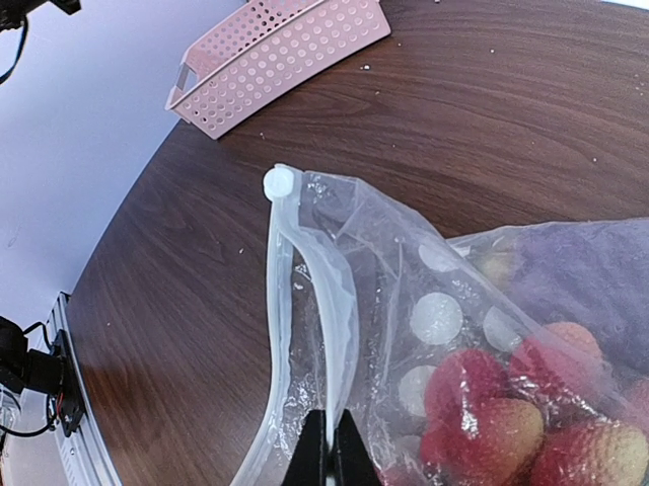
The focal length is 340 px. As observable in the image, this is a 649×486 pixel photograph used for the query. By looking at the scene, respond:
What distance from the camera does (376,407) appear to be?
178mm

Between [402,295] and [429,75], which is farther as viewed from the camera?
[429,75]

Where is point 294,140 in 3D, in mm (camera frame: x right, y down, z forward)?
(-36, -104, 343)

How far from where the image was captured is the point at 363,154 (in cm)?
28.6

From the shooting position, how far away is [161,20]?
1.643ft

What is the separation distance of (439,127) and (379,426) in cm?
22.3

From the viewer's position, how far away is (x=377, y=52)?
34.9 centimetres

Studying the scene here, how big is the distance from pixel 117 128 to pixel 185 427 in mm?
526

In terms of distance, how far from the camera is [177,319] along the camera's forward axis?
1.021 ft

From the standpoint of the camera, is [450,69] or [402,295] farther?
[450,69]

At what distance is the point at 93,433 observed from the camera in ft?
1.006

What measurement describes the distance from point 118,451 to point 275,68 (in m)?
0.468

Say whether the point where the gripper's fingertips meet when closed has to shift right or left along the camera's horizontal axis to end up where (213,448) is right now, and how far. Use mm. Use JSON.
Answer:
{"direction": "left", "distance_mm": 93}

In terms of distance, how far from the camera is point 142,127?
21.80 inches

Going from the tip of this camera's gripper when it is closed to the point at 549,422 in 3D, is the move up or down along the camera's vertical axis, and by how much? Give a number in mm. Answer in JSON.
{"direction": "down", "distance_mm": 29}

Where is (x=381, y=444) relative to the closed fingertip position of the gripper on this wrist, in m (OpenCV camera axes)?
(0.027, 0.058, 0.073)

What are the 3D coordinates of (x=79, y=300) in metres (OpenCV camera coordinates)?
(-0.418, 0.099, 0.466)

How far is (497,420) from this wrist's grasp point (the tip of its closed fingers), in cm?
8.3

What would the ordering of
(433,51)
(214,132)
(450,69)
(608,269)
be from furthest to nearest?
(214,132)
(433,51)
(450,69)
(608,269)

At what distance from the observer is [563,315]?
0.511 ft

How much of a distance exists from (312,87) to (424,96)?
15.0 centimetres

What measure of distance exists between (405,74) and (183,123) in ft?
1.313

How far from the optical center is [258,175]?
0.346 m

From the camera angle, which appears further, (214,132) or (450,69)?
(214,132)

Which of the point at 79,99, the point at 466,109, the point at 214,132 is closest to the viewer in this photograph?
the point at 466,109

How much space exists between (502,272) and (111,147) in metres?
0.631

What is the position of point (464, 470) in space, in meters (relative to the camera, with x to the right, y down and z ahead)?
(0.061, 0.103, 0.122)
